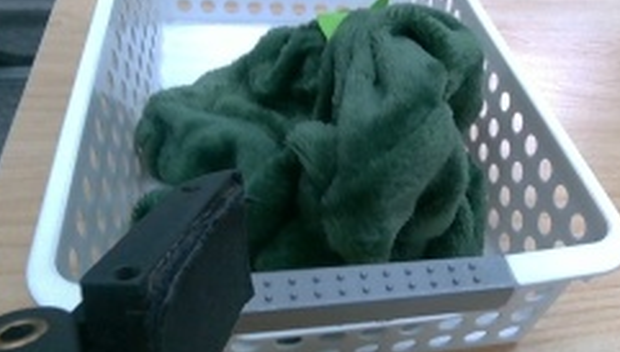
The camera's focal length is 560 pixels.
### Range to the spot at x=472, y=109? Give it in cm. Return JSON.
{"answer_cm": 22.1}

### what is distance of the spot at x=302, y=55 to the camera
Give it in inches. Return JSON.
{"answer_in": 9.1}

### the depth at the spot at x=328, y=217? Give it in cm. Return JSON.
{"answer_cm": 17.0}

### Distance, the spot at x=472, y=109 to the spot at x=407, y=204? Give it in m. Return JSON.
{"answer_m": 0.071}

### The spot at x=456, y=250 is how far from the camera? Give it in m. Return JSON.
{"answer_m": 0.216}

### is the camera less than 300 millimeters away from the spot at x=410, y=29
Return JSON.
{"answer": true}

